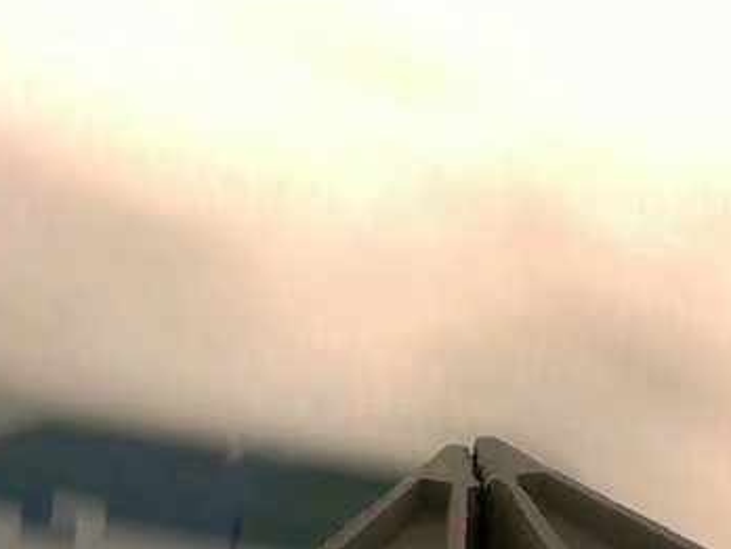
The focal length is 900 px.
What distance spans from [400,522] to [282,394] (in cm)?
22.5

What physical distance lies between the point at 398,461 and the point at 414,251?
0.075 metres

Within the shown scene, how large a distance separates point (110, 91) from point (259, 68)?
0.189 ft

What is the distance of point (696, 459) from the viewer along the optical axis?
11.52 inches

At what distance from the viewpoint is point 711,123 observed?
0.961 feet

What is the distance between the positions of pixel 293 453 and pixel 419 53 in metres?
0.148

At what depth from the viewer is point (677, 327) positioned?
0.294 meters

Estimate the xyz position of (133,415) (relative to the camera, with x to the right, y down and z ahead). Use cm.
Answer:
(-8.6, 5.3, 33.5)

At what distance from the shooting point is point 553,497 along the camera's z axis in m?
0.111

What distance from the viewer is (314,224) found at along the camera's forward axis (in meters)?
0.321

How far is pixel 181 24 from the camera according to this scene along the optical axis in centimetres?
33.2

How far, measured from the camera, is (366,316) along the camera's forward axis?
31.7 cm

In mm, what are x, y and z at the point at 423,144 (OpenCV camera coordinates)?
(21, -45, 313)

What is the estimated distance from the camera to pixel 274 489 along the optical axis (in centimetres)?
28.4

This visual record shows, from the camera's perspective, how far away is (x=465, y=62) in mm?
310

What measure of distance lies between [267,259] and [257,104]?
0.056m

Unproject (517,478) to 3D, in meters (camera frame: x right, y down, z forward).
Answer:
(0.021, 0.028, 0.118)

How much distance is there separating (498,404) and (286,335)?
0.080m
